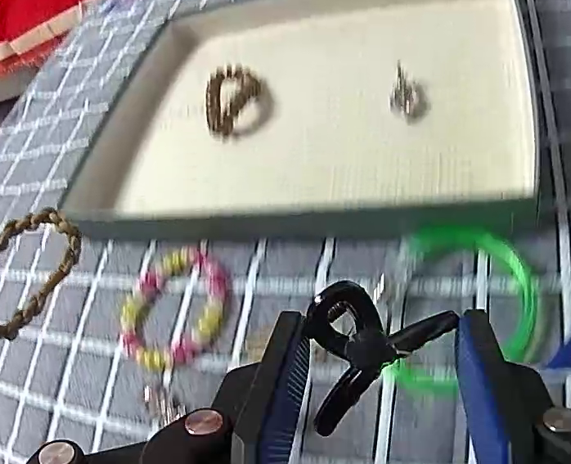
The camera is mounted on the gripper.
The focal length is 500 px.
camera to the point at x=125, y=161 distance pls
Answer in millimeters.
363
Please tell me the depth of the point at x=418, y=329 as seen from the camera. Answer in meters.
0.125
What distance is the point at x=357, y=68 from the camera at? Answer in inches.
12.7
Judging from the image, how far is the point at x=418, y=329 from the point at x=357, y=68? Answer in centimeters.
23.9
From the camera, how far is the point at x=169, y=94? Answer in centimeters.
39.3
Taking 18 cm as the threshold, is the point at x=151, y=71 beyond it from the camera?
Yes.
